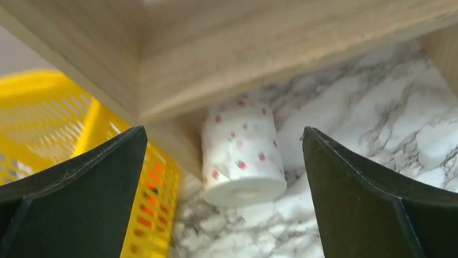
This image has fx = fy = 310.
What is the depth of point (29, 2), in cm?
22.3
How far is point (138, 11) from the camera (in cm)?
40.3
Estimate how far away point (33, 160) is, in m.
0.534
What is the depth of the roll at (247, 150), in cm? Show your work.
True size: about 9.6 cm
Edge pixels: (203, 159), (277, 145)
Apparent size = sqrt((277 - 203)^2 + (159 - 145)^2) = 75 px
Depth = focal length * true size / apparent size = 310 * 9.6 / 75 = 39.7 cm
